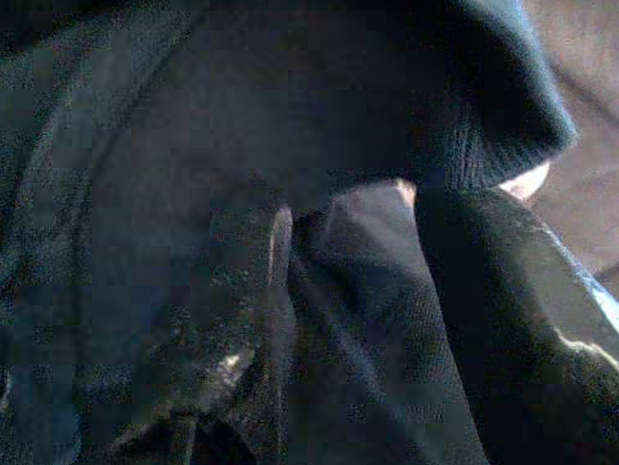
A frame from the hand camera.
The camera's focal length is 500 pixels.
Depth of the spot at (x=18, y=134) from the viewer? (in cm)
Estimated at 7.9 cm.
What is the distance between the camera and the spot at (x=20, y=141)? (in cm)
It's roughly 8.0 cm from the lens.
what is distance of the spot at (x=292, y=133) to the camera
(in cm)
Depth: 10.1 cm.
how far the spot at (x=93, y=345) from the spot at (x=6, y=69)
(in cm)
Around 5.1 cm, point to point.
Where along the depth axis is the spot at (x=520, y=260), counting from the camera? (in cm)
6.7 cm or so.
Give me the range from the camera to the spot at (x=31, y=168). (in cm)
Looks like 8.1 cm.
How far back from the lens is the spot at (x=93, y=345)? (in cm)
Its depth is about 9.2 cm.
